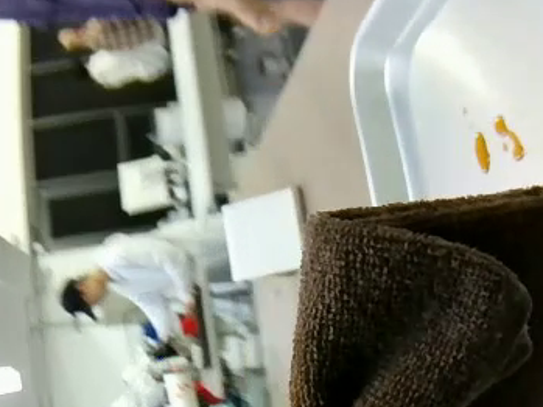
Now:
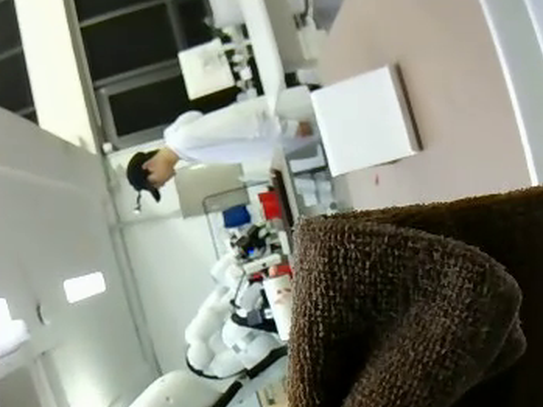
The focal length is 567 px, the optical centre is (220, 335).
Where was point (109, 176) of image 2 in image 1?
[36, 276]
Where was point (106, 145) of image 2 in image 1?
[38, 245]
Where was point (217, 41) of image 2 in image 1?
[157, 157]
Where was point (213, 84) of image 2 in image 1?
[149, 199]
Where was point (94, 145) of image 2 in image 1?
[26, 244]
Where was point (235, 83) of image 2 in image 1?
[169, 200]
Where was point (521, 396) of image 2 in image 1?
moved
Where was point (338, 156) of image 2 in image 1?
[240, 265]
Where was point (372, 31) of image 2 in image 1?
[284, 158]
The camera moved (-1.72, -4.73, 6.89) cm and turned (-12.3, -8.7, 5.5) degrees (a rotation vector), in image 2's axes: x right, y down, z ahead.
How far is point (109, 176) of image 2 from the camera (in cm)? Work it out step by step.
In image 1: (36, 276)
Lens distortion: too large to triangulate
Depth ≈ 573.7 cm
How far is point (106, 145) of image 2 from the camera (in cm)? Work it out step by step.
In image 1: (38, 245)
Lens distortion: too large to triangulate
Depth ≈ 569.1 cm
